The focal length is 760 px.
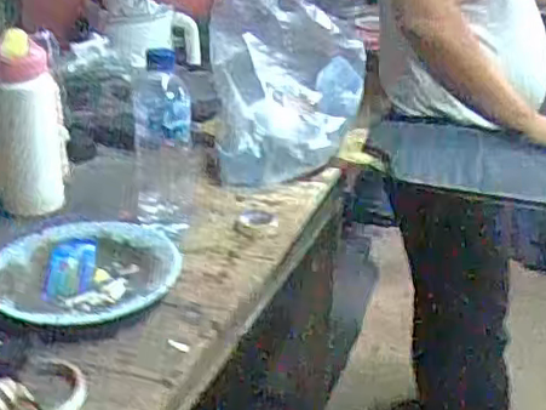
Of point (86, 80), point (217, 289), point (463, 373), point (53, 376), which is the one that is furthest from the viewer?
point (463, 373)

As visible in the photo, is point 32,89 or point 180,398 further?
point 32,89

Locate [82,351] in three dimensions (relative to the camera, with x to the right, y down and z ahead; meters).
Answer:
(-0.174, 0.134, 0.709)

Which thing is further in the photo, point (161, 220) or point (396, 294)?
point (396, 294)

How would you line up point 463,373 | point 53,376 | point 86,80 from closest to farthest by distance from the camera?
point 53,376
point 86,80
point 463,373

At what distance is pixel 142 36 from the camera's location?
1512mm

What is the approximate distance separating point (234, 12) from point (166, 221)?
300mm

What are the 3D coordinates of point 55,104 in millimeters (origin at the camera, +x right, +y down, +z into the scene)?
(-263, -121, 928)

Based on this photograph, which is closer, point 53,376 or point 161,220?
point 53,376

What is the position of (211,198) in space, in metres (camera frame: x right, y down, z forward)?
(-0.080, -0.009, 0.991)

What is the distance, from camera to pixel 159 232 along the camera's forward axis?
2.918ft

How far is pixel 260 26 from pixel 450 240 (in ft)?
2.178

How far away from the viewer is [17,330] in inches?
28.19

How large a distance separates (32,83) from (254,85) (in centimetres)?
28.1

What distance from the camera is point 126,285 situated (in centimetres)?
80.0

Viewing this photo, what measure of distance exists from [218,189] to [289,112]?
14.6 centimetres

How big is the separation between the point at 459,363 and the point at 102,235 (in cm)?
109.1

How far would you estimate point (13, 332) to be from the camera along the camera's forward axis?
28.09 inches

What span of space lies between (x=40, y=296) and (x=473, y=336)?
45.27 inches

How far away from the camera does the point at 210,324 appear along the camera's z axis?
2.532ft

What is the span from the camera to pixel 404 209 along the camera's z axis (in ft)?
4.382

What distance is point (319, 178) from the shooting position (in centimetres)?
108.9

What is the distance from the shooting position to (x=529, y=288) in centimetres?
230.9
